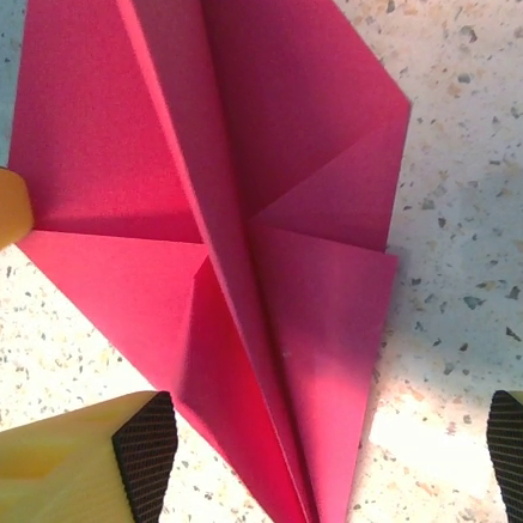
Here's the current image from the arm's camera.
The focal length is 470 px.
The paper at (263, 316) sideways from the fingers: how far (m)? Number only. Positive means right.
-0.019

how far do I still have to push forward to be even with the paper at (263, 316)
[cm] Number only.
4.0

